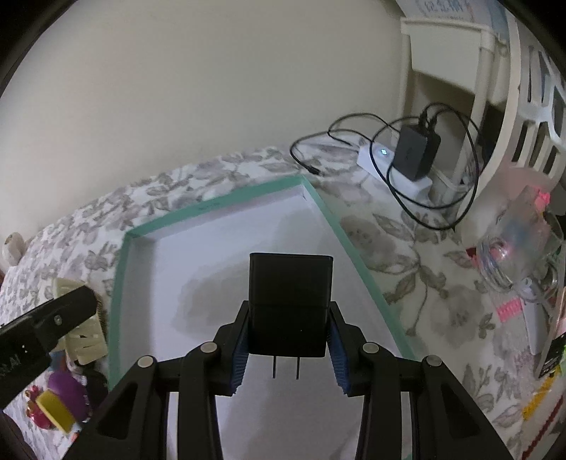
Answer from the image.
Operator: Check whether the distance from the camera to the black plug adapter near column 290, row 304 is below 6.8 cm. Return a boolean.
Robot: false
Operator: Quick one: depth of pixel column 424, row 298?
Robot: roughly 16.9 cm
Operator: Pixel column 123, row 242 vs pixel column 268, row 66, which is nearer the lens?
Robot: pixel column 123, row 242
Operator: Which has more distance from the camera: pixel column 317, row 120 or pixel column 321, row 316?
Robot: pixel column 317, row 120
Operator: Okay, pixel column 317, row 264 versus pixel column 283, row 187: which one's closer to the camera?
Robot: pixel column 317, row 264
